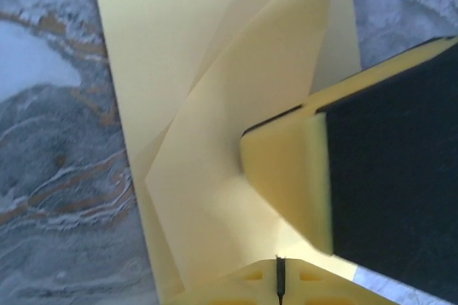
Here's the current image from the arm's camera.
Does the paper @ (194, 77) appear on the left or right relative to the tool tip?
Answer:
Left
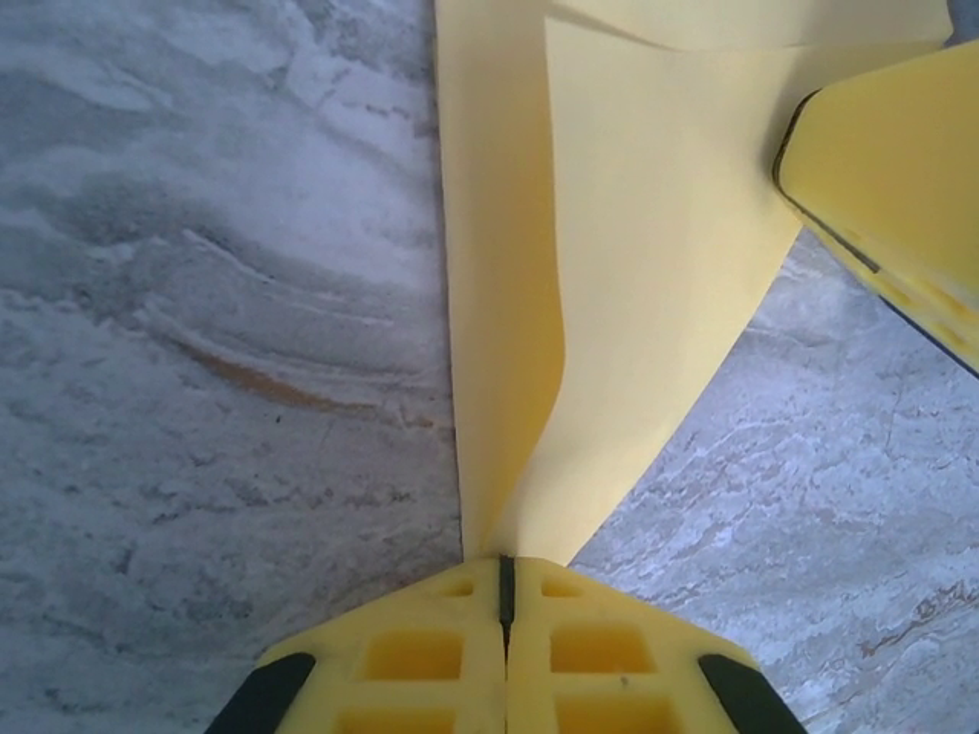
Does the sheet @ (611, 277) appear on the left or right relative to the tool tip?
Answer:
Right
